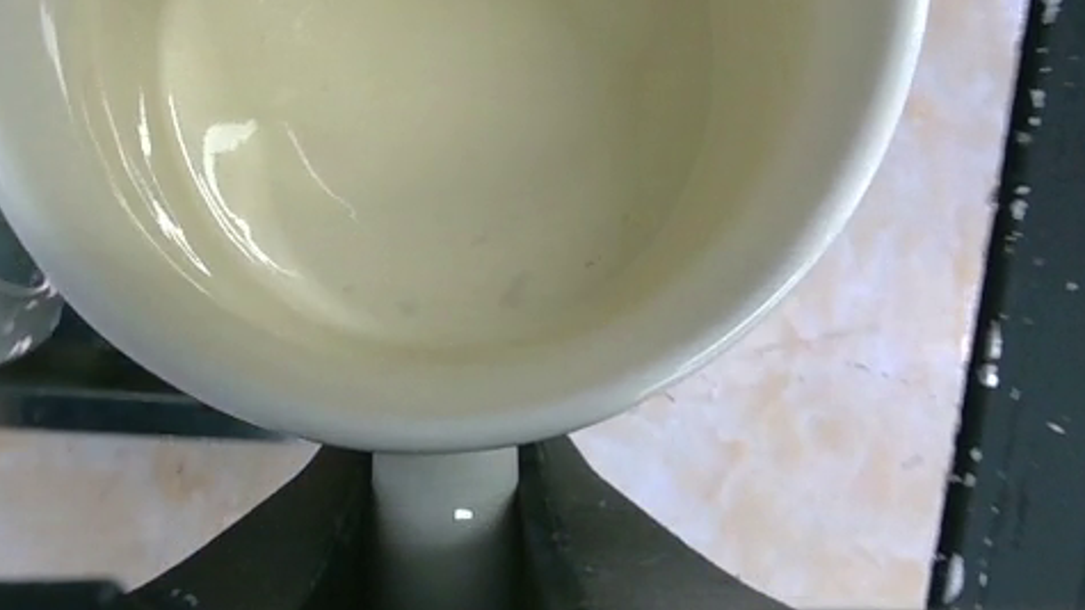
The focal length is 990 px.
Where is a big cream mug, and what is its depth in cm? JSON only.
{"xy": [430, 19], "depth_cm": 12.3}
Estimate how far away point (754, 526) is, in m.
0.268
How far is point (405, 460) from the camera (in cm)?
10.8
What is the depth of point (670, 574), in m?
0.082
